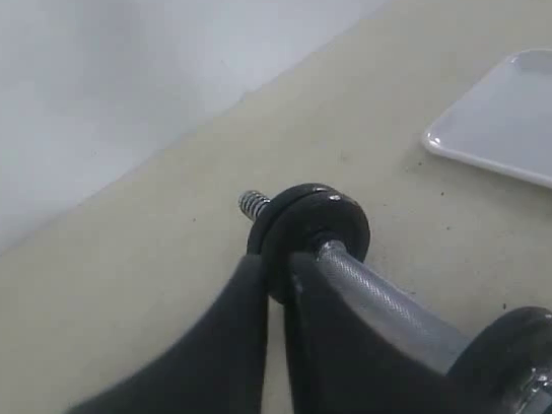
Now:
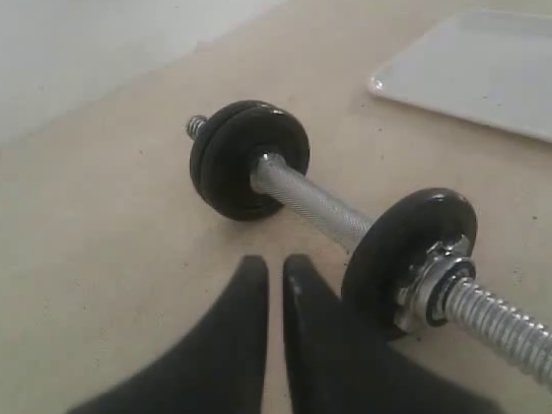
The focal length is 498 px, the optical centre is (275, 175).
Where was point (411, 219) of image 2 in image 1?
[503, 350]
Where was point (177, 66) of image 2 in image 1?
[222, 118]
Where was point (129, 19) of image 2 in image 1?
[175, 76]
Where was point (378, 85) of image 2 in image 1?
[436, 141]
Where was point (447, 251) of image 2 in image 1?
[544, 381]
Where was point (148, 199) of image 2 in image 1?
[202, 275]
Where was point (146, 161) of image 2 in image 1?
[197, 230]
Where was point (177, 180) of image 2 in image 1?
[230, 253]
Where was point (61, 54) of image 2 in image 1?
[110, 116]
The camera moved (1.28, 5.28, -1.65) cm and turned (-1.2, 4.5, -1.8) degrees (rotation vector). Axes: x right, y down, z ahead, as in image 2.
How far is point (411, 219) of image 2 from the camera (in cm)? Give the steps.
In image 1: (503, 350)
Lens distortion: small
Without the rotation = (503, 350) rotated by (1.2, -4.5, 1.8) degrees = (451, 339)
Shift in y = 339 - 219 = 120 px
Pixels from centre = 339 - 175 = 164 px
Depth = (focal length * move down - pixels from centre * move ahead) / shift = (498 * 5.28 - 164 * (-1.65)) / 120 = (2629.44 - (-270.6)) / 120 = 2900.04 / 120 = 24.2 cm
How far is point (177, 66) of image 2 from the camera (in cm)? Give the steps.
In image 1: (222, 118)
Lens distortion: small
Without the rotation = (222, 118) rotated by (1.2, -4.5, 1.8) degrees = (184, 104)
Shift in y = 104 - 66 = 38 px
Pixels from centre = 104 - 175 = -71 px
Depth = (focal length * move down - pixels from centre * move ahead) / shift = (498 * 5.28 - (-71) * (-1.65)) / 38 = (2629.44 - 117.15) / 38 = 2512.29 / 38 = 66.1 cm
